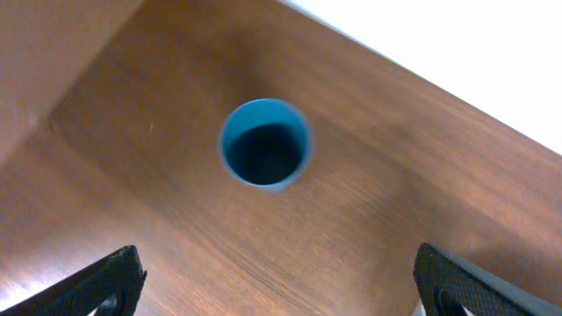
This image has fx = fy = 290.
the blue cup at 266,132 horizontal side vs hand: Left
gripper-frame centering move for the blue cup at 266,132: 20mm left, 67mm down
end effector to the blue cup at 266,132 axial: 292mm
